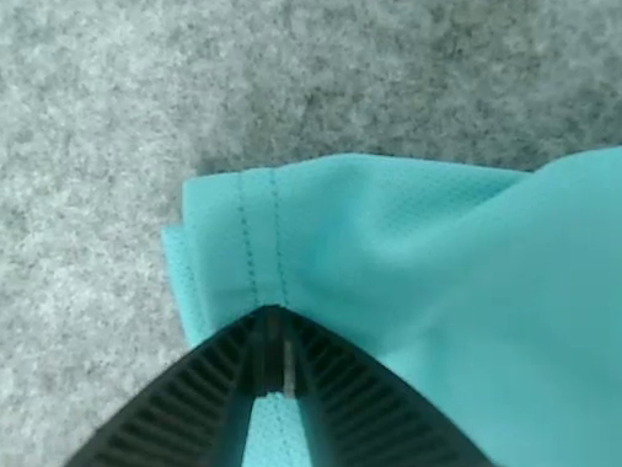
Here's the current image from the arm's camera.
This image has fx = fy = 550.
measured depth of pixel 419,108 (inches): 5
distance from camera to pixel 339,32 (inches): 4
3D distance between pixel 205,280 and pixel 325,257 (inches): 1
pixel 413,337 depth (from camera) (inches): 5
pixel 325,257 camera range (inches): 5
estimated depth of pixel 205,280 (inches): 5
